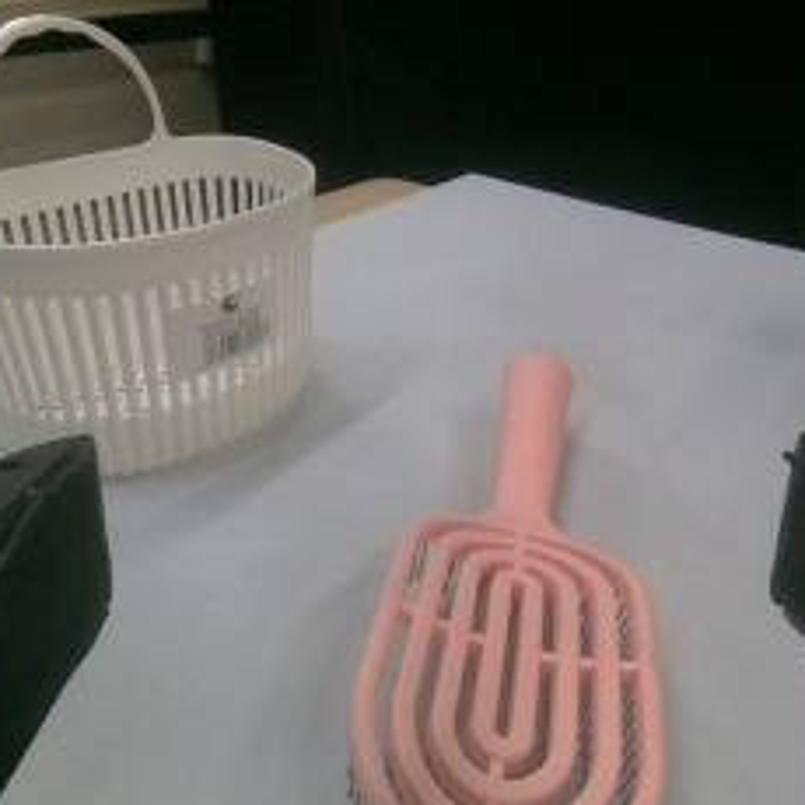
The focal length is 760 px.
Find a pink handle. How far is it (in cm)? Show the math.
Position in the image: (537, 376)
Opposite edges: (501, 435), (560, 442)
Apparent size = sqrt((560 - 501)^2 + (442 - 435)^2) = 59 px
Physical size ≈ 2.3 cm
Distance from the camera = focal length * physical size / apparent size = 760 * 2.3 / 59 = 29.6 cm
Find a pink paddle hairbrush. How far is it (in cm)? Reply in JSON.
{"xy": [505, 719], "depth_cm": 18.3}
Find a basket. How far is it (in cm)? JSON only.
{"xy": [117, 260], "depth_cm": 25.1}
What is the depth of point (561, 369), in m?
0.321
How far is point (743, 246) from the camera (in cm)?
53.7
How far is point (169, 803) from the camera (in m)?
0.196
